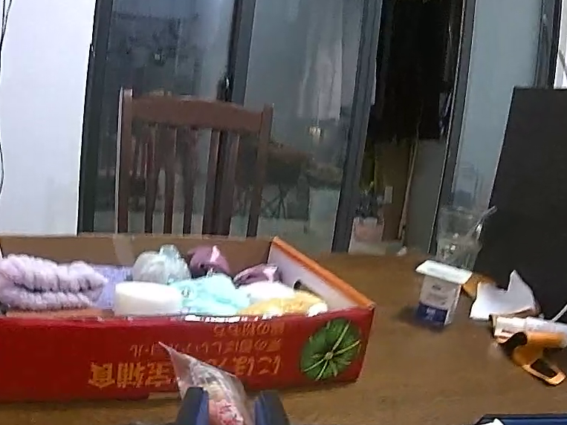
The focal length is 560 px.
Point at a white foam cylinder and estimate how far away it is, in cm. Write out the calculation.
Position in the image: (139, 298)
Opposite edges: (114, 298), (181, 298)
Apparent span = 181 − 114 = 67 px
Actual span ≈ 5.9 cm
Distance = focal length × actual span ÷ apparent span = 560 × 5.9 ÷ 67 = 49.3 cm
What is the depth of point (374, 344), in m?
0.568
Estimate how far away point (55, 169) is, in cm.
197.7
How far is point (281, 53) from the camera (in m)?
2.213
